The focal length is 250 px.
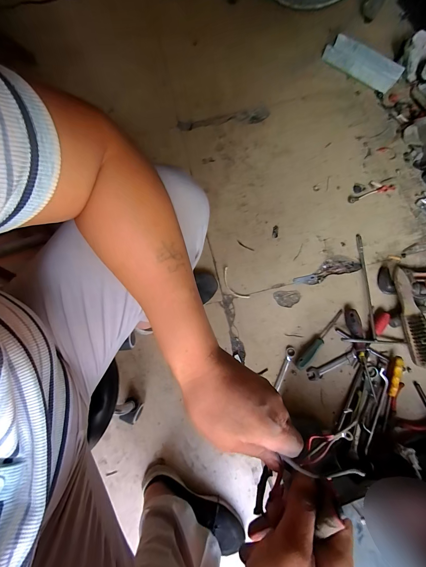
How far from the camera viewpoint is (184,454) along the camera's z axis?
61.3 centimetres

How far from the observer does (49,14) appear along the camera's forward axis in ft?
3.423

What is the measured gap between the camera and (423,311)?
655mm

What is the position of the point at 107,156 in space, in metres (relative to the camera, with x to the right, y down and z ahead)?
(-0.079, -0.096, 0.188)

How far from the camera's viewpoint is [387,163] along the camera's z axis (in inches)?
30.33

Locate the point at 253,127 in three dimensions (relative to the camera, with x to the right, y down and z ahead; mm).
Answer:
(134, -509, 816)

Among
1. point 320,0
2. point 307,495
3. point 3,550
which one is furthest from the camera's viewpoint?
point 320,0

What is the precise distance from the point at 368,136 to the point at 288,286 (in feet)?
1.868

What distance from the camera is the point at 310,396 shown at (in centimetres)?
62.0

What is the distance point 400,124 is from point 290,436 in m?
1.020

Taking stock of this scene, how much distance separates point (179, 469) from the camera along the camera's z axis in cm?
60.7

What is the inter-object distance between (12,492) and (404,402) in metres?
0.773

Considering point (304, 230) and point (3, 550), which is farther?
point (304, 230)

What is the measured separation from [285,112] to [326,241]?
1.488 ft

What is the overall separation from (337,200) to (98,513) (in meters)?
0.867

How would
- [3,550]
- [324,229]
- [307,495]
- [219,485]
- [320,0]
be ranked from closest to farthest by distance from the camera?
[3,550], [307,495], [219,485], [324,229], [320,0]

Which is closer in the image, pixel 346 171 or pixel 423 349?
pixel 423 349

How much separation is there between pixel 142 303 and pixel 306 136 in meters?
0.830

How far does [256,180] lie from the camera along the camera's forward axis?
761mm

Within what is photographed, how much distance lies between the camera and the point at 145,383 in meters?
0.648

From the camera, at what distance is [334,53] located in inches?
33.40

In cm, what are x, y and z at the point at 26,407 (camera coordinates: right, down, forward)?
(-14.1, 9.4, 18.9)

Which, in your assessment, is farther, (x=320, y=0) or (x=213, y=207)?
(x=320, y=0)
